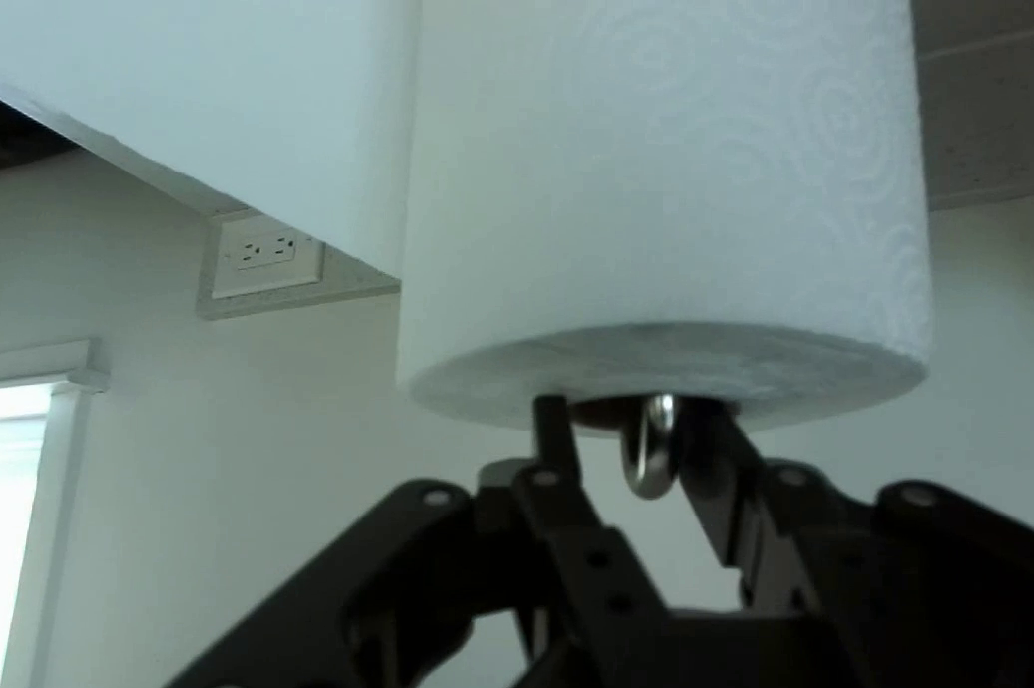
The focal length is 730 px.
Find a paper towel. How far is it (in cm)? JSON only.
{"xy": [667, 200], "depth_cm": 13.0}
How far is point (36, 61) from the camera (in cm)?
18.5
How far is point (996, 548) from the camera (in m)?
0.106
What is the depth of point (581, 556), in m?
0.097
